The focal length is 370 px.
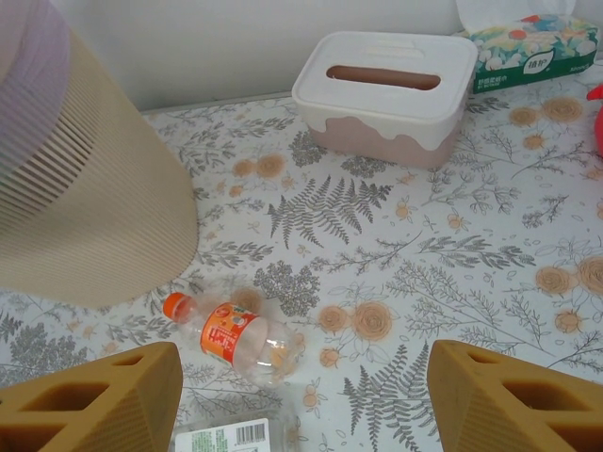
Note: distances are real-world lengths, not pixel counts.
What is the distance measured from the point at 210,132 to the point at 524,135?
431mm

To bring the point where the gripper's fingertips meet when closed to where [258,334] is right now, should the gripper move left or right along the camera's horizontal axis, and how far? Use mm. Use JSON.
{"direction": "left", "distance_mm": 43}

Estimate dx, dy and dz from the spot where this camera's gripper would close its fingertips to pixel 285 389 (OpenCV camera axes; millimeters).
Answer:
(-17, 132, 281)

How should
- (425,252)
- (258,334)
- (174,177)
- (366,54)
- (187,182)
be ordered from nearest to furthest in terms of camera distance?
1. (258,334)
2. (425,252)
3. (366,54)
4. (174,177)
5. (187,182)

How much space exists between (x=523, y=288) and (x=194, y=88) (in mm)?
583

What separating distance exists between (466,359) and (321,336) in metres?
0.32

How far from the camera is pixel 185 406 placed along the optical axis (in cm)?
39.6

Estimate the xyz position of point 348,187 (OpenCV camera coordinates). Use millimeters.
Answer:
(57, -46, 462)

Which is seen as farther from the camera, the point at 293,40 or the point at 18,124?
the point at 293,40

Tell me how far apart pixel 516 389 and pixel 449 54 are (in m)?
0.41

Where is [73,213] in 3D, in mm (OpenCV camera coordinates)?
(-196, -10, 315)

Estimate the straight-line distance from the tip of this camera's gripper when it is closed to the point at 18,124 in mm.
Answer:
275

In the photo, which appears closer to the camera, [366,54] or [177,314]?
[177,314]

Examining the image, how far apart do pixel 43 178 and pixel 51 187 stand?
10 millimetres

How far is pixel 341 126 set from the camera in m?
0.43

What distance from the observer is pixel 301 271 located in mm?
429

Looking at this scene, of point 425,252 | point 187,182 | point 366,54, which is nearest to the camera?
point 425,252

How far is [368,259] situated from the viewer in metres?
0.41

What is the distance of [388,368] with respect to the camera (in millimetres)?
356

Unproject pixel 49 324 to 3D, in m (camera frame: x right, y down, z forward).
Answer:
(-0.344, 0.135, 0.500)

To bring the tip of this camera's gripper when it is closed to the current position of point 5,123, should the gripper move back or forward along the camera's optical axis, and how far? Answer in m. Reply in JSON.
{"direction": "forward", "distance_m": 0.153}

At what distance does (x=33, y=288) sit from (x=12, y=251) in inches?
3.63

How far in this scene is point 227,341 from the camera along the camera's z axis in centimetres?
35.2

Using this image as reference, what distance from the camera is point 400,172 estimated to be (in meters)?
0.45

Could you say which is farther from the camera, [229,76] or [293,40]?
[229,76]

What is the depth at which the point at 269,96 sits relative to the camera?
0.58m

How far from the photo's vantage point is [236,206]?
49.8 cm
